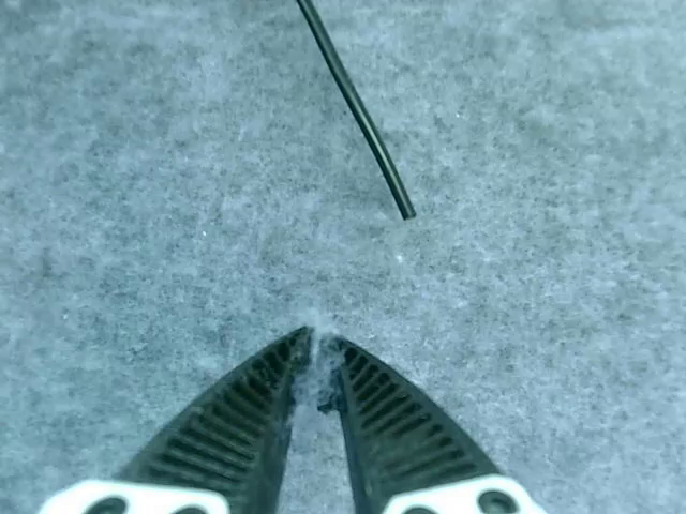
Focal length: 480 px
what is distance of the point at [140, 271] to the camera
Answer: 0.135 metres
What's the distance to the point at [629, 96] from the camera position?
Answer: 0.140 metres
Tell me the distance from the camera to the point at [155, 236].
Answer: 0.137 metres
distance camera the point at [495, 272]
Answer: 0.134 metres
